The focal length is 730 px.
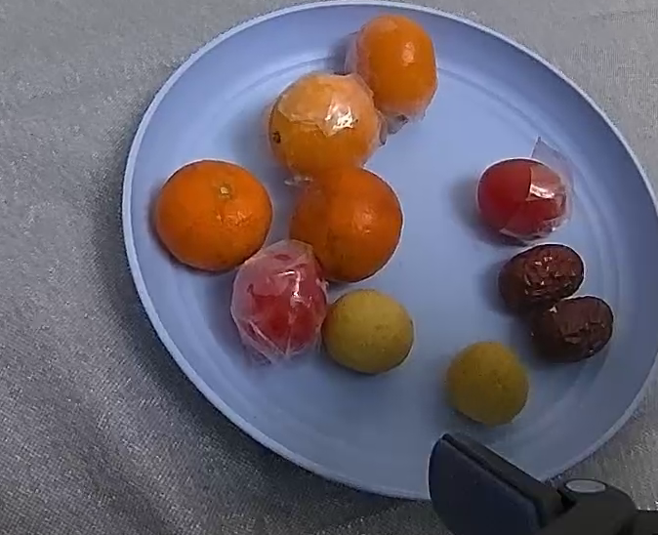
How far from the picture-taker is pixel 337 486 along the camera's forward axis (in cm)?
21.5

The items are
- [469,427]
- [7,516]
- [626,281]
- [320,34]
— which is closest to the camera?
[7,516]

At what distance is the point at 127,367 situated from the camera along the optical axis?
0.220 m

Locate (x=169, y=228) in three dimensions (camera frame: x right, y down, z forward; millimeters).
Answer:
(-51, -12, 228)

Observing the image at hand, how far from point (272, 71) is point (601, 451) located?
0.190 metres

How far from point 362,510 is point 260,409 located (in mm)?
44

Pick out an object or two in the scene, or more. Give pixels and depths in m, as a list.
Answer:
- blue plate (628,218): 0.272 m

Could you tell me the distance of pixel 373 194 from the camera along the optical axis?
23.4 cm

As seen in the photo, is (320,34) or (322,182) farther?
(320,34)

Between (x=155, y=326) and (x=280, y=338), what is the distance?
37 millimetres

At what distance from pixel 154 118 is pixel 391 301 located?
102mm

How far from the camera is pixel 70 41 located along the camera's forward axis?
0.284 metres

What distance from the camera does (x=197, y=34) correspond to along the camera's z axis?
297 mm

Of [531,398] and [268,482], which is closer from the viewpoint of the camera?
[268,482]

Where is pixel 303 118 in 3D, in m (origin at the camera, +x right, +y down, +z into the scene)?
(-0.008, -0.051, 0.244)

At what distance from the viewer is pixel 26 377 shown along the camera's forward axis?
0.696 feet

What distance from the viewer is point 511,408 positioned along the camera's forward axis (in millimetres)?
224

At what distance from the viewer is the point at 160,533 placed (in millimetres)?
198
